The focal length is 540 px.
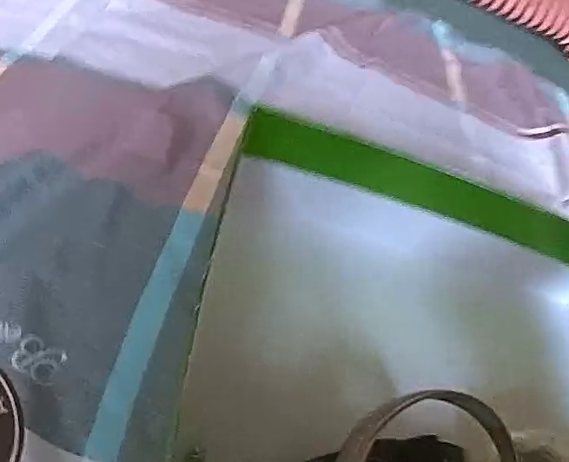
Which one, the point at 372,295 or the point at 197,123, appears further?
the point at 197,123

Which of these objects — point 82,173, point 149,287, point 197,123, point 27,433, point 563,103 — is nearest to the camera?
point 27,433

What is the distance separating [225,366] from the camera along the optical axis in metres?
0.253

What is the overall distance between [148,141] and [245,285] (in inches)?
4.83

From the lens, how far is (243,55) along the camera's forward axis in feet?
1.505

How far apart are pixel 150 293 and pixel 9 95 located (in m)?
0.201

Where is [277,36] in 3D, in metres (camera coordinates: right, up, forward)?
(-0.010, 0.191, 0.501)

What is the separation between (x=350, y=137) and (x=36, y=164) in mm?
185

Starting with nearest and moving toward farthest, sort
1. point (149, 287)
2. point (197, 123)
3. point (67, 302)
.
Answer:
point (67, 302), point (149, 287), point (197, 123)

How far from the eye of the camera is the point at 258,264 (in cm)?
30.1

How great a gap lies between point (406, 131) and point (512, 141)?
0.141 m

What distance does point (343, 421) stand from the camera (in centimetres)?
25.0

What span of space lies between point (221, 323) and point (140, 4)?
0.353 m

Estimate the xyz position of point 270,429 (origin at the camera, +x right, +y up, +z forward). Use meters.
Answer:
(-0.007, -0.092, 0.237)

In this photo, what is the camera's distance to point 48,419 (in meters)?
0.209

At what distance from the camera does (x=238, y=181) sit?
0.310 m

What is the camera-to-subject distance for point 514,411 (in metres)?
0.284

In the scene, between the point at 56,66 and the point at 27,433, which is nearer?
the point at 27,433

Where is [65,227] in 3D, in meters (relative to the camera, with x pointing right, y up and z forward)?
(-0.120, 0.006, 0.279)

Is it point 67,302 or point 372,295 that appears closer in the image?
point 67,302

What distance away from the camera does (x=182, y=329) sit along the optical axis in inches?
10.26

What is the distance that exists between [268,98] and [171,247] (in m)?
0.170

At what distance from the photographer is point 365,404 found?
260 millimetres
